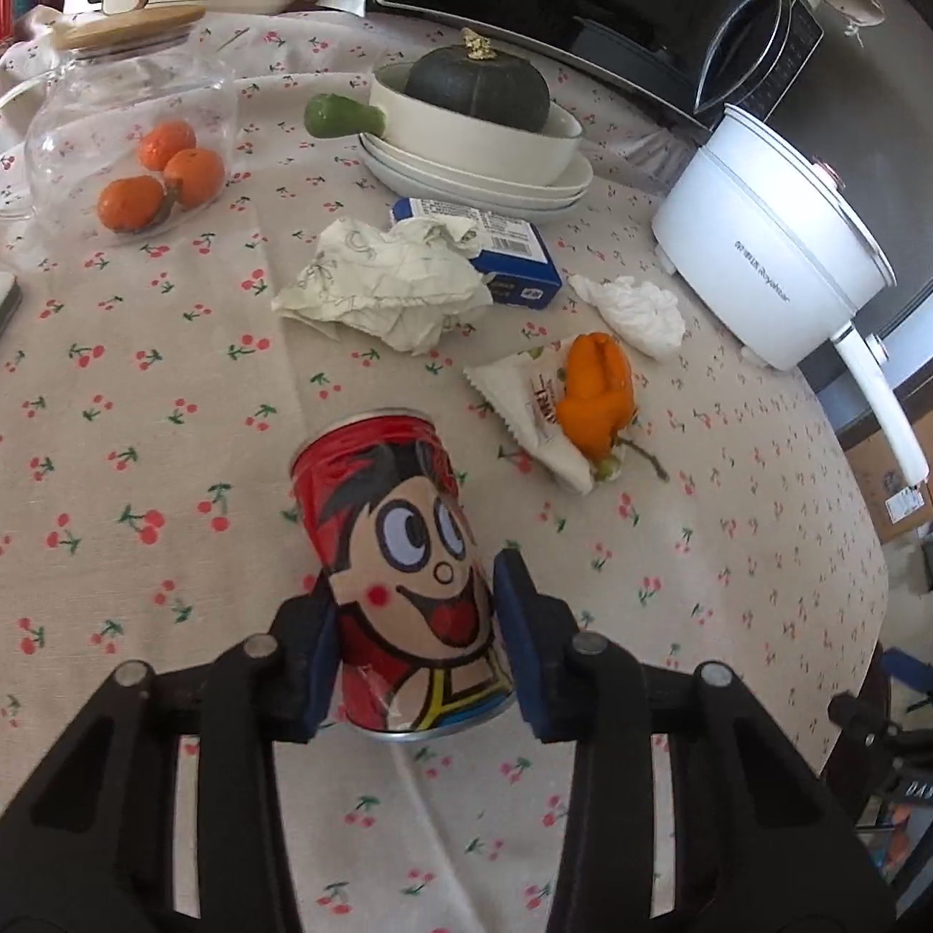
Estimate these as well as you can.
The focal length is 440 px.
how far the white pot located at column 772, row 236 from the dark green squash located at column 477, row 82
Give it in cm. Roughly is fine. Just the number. 25
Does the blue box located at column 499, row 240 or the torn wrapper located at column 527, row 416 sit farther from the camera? blue box
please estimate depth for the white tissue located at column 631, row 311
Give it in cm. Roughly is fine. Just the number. 23
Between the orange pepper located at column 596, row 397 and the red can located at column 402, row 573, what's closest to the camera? red can
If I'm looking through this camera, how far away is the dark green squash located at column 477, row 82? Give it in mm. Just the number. 200
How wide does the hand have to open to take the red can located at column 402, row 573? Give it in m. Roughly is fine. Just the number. 0.04
